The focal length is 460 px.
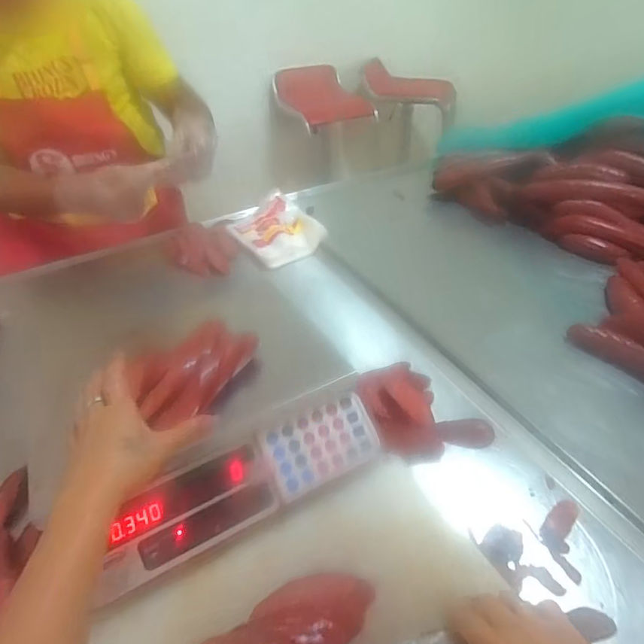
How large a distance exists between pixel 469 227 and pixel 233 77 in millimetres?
1666

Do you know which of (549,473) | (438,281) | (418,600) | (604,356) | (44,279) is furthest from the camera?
(438,281)

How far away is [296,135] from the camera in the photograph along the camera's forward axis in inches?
93.83

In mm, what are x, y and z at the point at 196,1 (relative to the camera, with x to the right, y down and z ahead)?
(-559, -1429, 2074)

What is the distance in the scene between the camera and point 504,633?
1.167 ft

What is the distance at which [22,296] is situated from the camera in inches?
36.07

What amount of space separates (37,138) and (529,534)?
1245mm

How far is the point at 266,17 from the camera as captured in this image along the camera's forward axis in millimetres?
2128

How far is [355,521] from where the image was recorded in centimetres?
49.0

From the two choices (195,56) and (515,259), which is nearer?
(515,259)

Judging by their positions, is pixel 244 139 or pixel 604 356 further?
pixel 244 139

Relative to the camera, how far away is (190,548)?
46.9cm

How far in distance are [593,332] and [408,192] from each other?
0.66m

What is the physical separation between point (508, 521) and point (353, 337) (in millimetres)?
354

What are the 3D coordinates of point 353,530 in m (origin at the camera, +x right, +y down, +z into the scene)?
(0.033, 0.218, 0.485)

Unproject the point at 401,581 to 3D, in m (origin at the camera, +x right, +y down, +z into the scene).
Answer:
(0.076, 0.249, 0.446)

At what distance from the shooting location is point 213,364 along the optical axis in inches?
20.59

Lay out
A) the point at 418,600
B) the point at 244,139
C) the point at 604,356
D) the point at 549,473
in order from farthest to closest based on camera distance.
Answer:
the point at 244,139
the point at 604,356
the point at 549,473
the point at 418,600

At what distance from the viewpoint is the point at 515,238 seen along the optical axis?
109.0cm

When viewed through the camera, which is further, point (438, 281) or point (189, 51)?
point (189, 51)

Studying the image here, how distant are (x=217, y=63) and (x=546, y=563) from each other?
2430 millimetres

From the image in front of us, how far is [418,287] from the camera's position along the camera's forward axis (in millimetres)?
1262

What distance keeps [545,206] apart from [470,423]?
0.66 metres
